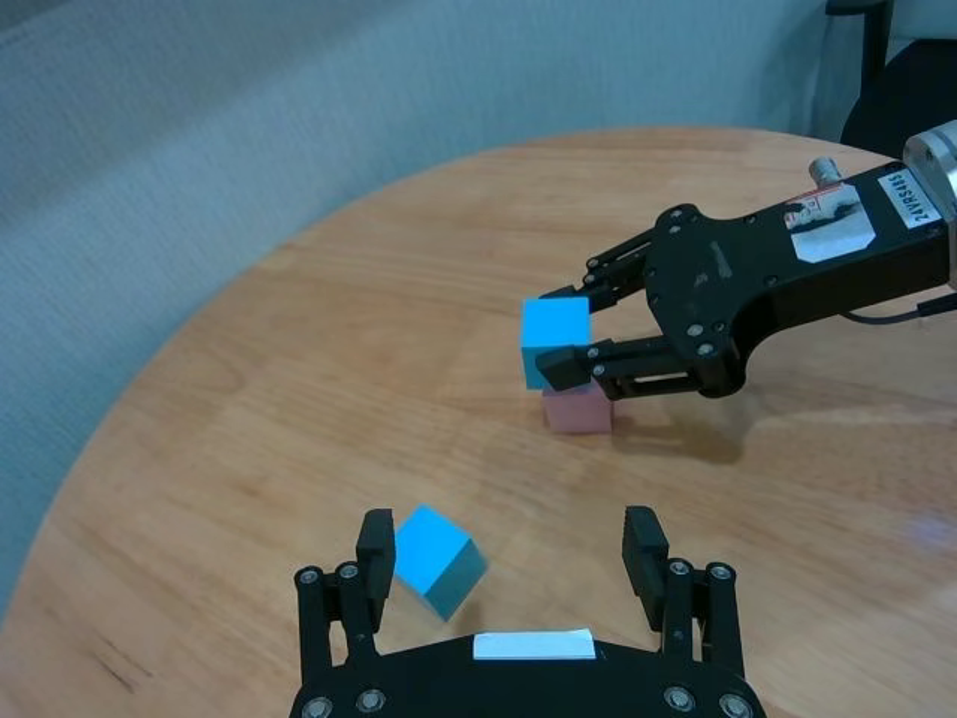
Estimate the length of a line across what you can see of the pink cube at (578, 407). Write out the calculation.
True size ≈ 3.2 cm
Edge pixels: (543, 407), (612, 407)
Size in pixels = 612 - 543 = 69 px
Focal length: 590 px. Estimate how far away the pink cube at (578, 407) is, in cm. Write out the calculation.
Depth = focal length · true size / size in pixels = 590 · 3.2 / 69 = 27.4 cm
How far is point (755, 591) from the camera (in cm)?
22.6
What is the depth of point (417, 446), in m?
0.319
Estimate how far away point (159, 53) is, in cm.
39.8
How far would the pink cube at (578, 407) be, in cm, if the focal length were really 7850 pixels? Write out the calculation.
Depth = focal length · true size / size in pixels = 7850 · 3.2 / 69 = 364.1 cm
